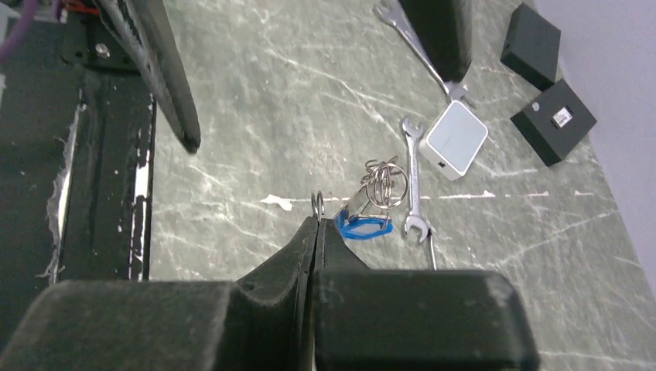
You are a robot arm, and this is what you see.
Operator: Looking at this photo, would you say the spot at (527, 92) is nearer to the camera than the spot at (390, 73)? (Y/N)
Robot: N
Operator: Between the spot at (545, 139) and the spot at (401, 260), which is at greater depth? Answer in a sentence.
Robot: The spot at (545, 139) lies farther out.
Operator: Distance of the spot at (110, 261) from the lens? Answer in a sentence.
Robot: It's about 28.5 cm away.
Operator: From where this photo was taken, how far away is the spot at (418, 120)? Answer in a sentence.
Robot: I'd estimate 47.1 cm.
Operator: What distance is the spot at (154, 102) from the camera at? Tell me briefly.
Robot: Looks like 34.6 cm.
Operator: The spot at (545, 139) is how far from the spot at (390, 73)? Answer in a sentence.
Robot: They're about 26.9 cm apart.
